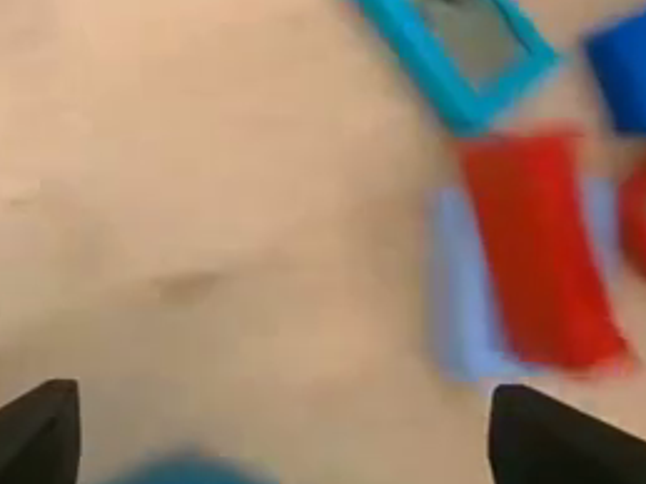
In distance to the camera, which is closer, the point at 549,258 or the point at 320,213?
the point at 549,258

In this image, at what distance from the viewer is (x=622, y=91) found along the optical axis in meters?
0.26

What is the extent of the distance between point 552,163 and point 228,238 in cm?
9.0

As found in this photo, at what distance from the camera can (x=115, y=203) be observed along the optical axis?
8.83 inches

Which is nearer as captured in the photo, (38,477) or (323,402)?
(38,477)

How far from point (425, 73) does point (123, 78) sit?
87 mm

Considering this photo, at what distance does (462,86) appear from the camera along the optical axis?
0.798 ft

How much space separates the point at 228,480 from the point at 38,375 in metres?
0.06

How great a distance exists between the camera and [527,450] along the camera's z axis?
0.322ft

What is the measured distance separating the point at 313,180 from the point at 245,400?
0.224ft

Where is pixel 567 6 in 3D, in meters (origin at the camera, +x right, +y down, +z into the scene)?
(0.075, -0.073, 0.268)

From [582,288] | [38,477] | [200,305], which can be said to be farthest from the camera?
[200,305]

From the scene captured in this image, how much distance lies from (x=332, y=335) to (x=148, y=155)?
0.08m

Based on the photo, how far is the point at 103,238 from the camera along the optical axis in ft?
0.73

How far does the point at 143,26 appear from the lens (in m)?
0.23

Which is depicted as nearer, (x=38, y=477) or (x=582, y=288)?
(x=38, y=477)

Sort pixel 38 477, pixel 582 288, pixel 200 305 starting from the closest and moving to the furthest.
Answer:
pixel 38 477
pixel 582 288
pixel 200 305

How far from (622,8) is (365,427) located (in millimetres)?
156

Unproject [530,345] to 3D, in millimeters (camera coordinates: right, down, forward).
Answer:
(53, 27, 221)

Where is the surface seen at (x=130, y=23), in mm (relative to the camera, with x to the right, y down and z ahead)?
(-54, -61, 224)

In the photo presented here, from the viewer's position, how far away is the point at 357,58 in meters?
0.25

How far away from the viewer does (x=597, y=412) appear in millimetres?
277

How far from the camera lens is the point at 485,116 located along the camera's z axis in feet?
0.81
